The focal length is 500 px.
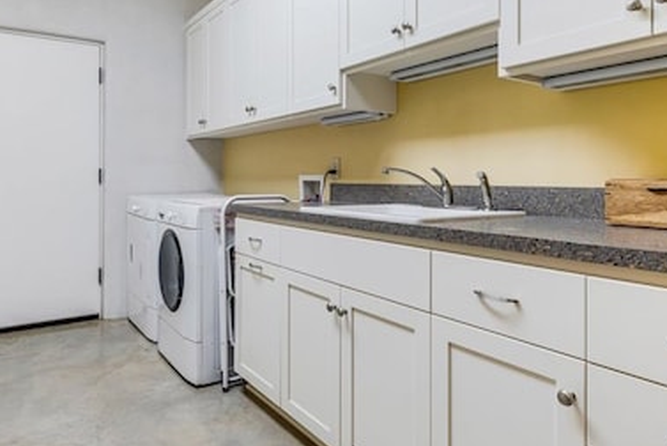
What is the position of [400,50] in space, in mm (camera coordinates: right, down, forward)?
(237, -625, 1753)

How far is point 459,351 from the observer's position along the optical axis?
1.26 m

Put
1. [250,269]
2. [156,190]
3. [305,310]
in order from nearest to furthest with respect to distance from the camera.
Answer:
[305,310], [250,269], [156,190]

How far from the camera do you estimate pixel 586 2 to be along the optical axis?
1.24 metres

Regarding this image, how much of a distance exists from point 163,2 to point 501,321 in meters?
3.37

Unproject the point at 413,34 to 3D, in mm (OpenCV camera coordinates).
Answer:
(272, -659, 1693)

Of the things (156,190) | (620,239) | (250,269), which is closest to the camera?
(620,239)

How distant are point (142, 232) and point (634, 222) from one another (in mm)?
2608

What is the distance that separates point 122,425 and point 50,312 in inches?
62.5

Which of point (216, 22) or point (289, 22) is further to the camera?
point (216, 22)

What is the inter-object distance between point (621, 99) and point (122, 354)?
265 centimetres

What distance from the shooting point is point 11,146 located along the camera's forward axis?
2974mm

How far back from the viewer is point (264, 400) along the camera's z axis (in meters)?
2.22

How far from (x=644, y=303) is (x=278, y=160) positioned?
249 cm

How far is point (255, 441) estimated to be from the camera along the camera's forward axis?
195 centimetres

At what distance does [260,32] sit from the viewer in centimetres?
258

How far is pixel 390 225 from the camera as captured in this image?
4.58 feet

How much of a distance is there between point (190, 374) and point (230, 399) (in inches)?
10.3

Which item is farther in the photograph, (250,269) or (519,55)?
(250,269)

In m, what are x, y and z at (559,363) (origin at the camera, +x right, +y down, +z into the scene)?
(0.44, 0.27, 1.05)

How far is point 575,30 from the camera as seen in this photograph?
1.27m

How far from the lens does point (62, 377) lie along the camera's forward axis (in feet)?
8.09
